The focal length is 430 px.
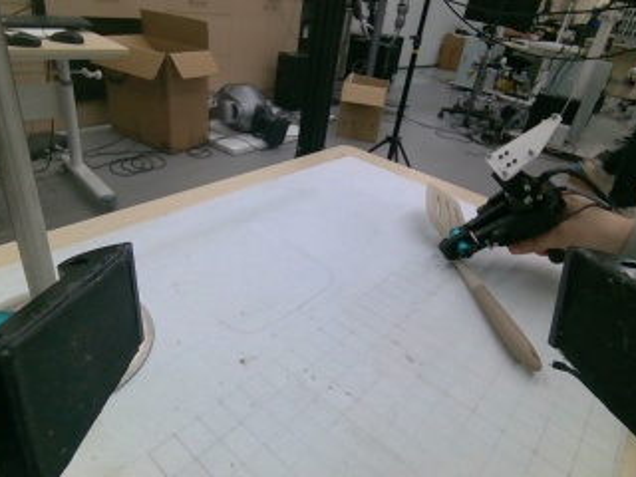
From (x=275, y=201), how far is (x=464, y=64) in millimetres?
4456

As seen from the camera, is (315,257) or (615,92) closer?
(315,257)

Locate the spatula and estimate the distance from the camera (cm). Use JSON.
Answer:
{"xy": [491, 303], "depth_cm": 46.4}

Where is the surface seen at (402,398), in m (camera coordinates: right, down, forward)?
(0.067, 0.127, 0.344)

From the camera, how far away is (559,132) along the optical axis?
11.073ft

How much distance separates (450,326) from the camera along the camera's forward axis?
1.413 feet

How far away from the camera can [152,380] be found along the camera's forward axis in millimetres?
323

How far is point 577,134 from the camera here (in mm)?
3351

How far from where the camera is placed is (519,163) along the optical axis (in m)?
0.449

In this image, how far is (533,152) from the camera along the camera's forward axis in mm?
446

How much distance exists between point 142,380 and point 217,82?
3052 mm

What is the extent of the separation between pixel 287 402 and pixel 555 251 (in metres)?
0.358

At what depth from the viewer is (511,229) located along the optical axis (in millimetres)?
484

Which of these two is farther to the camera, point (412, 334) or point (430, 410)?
point (412, 334)

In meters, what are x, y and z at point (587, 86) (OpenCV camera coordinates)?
(2.031, -1.150, 3.312)

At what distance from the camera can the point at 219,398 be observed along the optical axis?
1.044 feet

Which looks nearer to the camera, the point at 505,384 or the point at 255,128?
the point at 505,384

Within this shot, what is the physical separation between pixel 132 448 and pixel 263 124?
2481 millimetres
